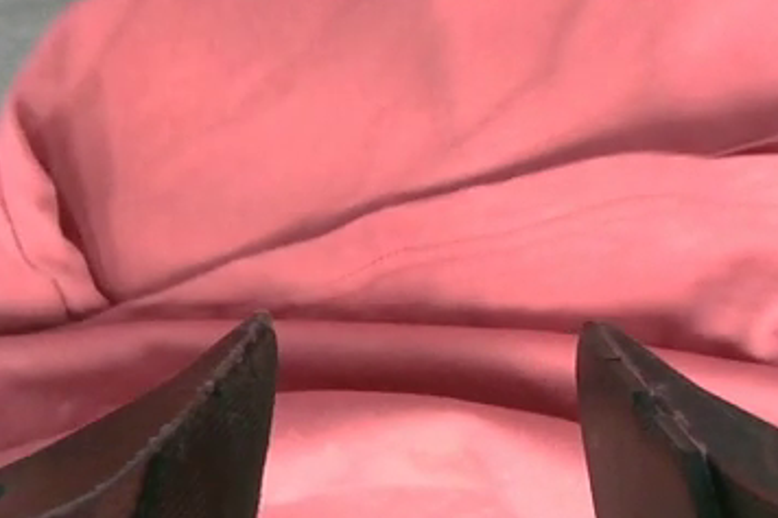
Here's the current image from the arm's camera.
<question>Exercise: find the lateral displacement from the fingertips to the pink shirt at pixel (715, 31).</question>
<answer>6.2 centimetres right, approximately.</answer>
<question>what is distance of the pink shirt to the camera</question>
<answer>Close to 18.8 centimetres.</answer>
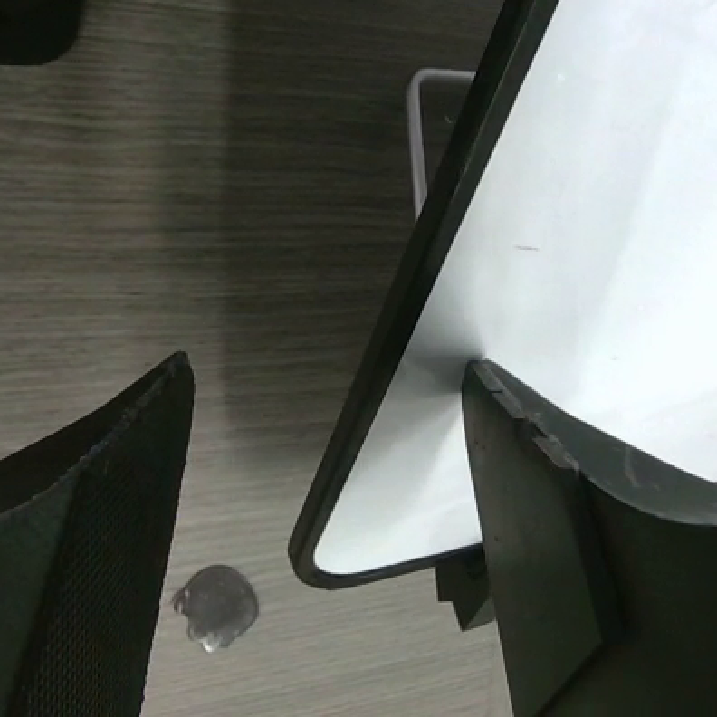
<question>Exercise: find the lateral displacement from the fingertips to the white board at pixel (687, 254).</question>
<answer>7.7 centimetres right, approximately.</answer>
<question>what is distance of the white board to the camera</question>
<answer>Close to 15.3 centimetres.</answer>
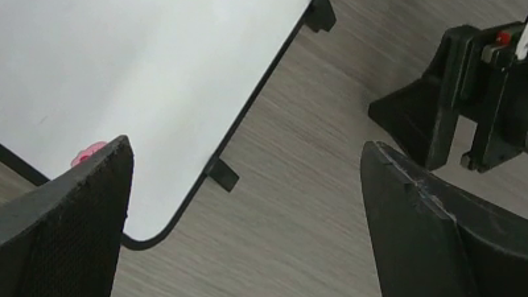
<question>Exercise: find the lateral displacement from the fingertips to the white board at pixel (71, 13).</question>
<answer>7.9 centimetres left, approximately.</answer>
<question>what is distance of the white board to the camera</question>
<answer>Close to 22.4 centimetres.</answer>
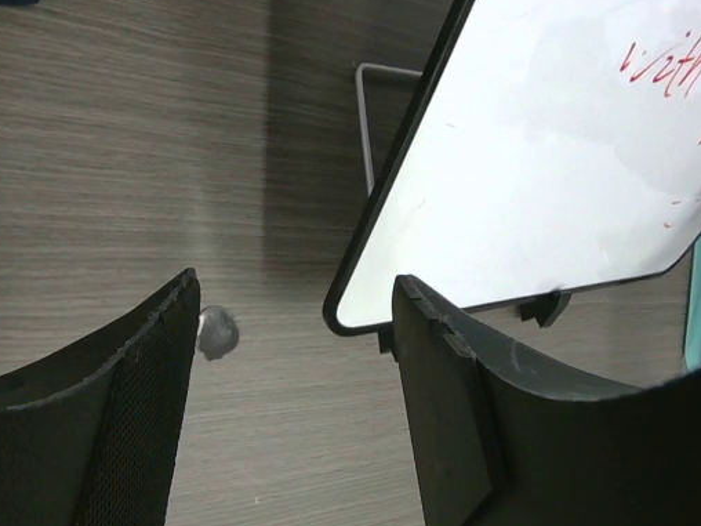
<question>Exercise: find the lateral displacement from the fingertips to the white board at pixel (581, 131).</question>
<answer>14.8 centimetres right, approximately.</answer>
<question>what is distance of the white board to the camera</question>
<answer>Close to 28.6 centimetres.</answer>
